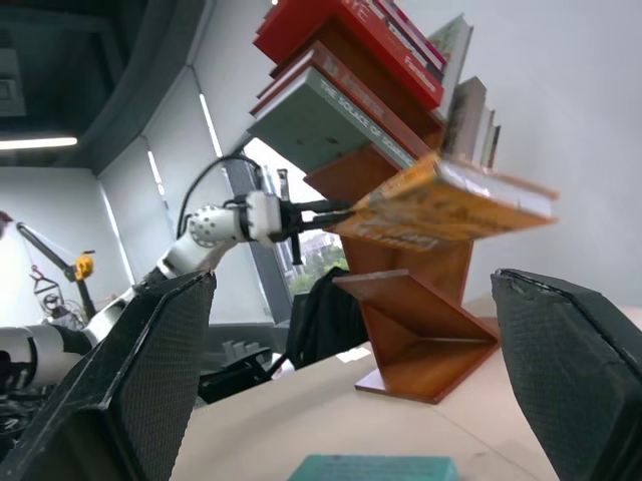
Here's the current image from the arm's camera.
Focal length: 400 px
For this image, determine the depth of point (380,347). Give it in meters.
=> 0.628 m
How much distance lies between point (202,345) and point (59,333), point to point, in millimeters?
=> 477 mm
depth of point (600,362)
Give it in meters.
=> 0.061 m
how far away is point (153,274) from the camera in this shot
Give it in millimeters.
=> 548 mm
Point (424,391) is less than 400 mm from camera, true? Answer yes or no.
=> No
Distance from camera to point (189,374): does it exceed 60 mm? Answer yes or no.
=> Yes
